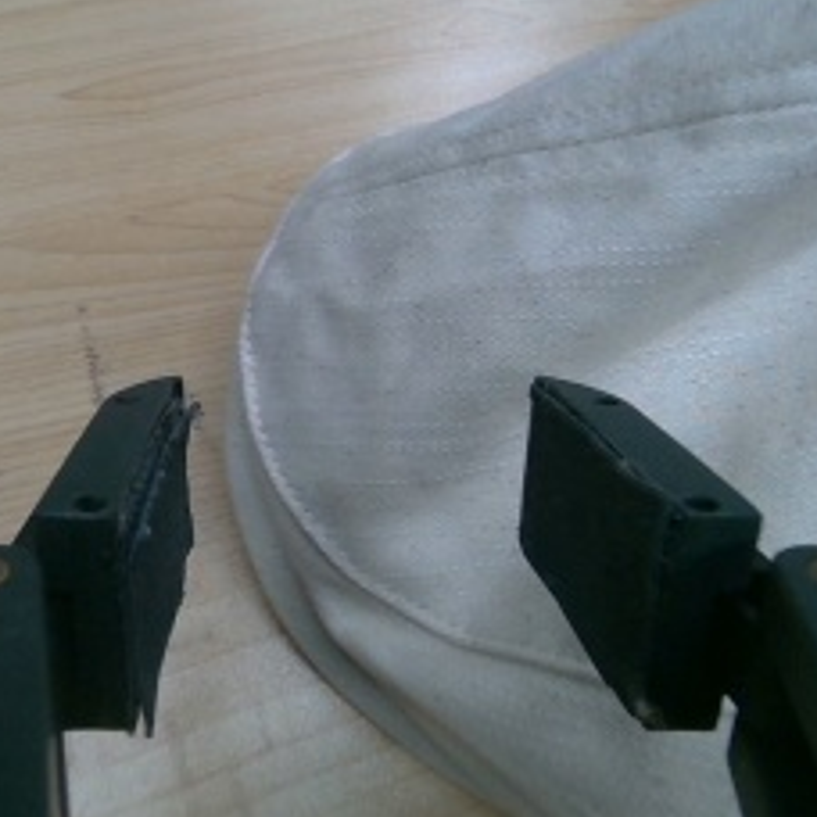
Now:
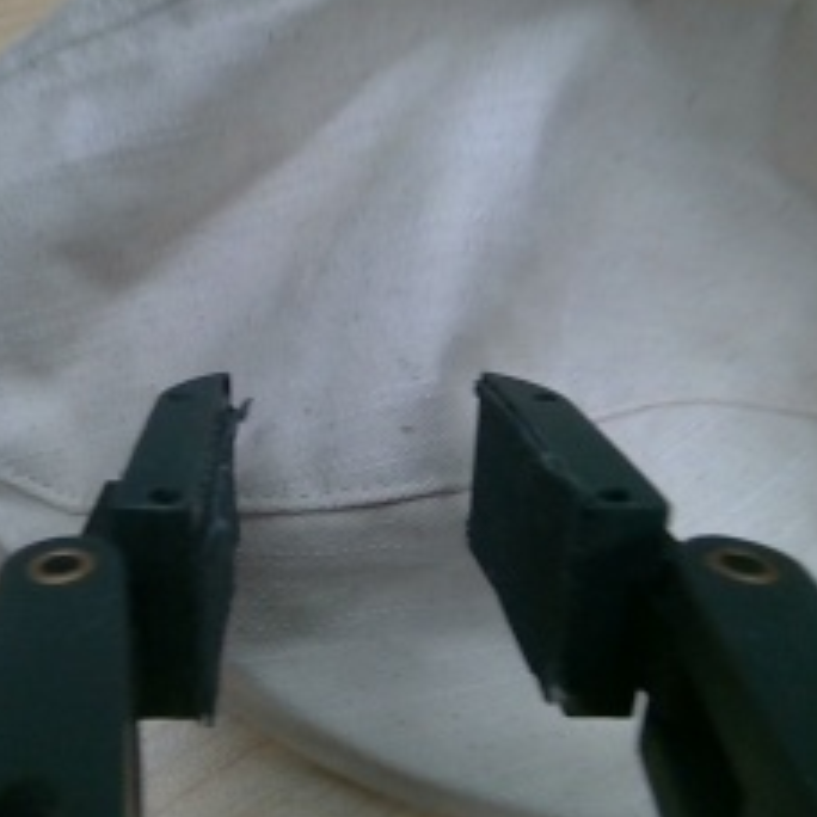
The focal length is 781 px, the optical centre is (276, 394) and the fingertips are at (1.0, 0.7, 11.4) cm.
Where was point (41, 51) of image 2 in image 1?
[498, 150]
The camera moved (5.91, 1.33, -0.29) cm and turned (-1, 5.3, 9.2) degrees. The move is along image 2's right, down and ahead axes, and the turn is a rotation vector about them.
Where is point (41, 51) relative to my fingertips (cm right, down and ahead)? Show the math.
Match in image 1: (498, 150)
Lens distortion: small
Without the rotation = (498, 150) rotated by (1, -5.3, -9.2) degrees = (381, 114)
Disparity in x = 381 - 41 = 340 px
Pixels from centre = 381 - 276 = 105 px
Depth = (focal length * move right - pixels from centre * move ahead) / disparity = (781 * 5.91 - 105 * (-0.29)) / 340 = (4615.71 - (-30.45)) / 340 = 4646.16 / 340 = 13.7 cm
Right of the camera = (x - centre x) * depth / focal length = (41 - 276) * 13.7 / 781 = -4.1 cm
Down from the camera = (y - centre y) * depth / focal length = (51 - 394) * 13.7 / 781 = -6.0 cm
From the fingertips = (right, down, depth) - fingertips = (-4.1, -6.0, 13.7) - (1.0, 0.7, 11.4) = (-5.1, -6.7, 2.3) cm
Between the fingers? no
